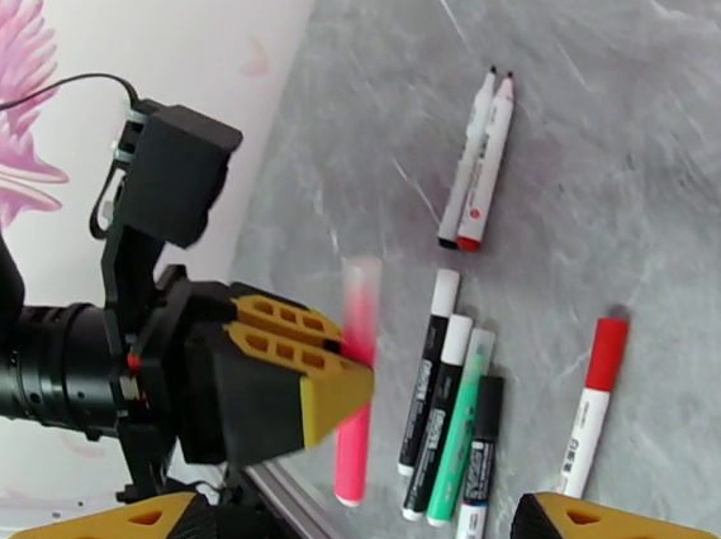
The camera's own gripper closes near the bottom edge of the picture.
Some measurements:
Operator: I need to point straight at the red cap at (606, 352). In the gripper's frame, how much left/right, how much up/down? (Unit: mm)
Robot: In the gripper frame, pointing the fingers straight at the red cap at (606, 352) calls for a shift of 125mm right and 76mm down.
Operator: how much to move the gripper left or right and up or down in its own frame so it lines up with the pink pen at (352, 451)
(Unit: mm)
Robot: It's 6mm left and 100mm down in the gripper's frame.
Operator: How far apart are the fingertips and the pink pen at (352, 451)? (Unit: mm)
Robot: I estimate 148mm.
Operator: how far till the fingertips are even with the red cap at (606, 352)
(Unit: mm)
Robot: The red cap at (606, 352) is 145mm ahead.
